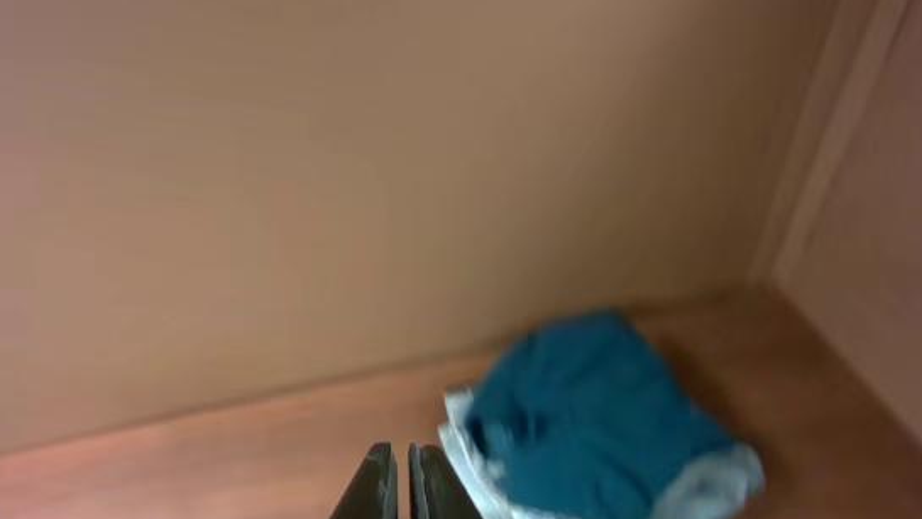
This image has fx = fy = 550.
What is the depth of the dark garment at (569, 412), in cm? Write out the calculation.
Physical span ≈ 21.8 cm
Edges: (510, 350), (654, 500)
Span in pixels = √((654 − 510)² + (500 − 350)²) = 208 px
Distance = focal length × physical span / span in pixels = 550 × 21.8 / 208 = 57.6 cm
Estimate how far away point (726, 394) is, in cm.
67.2
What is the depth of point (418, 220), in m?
0.63
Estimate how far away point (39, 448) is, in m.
0.83
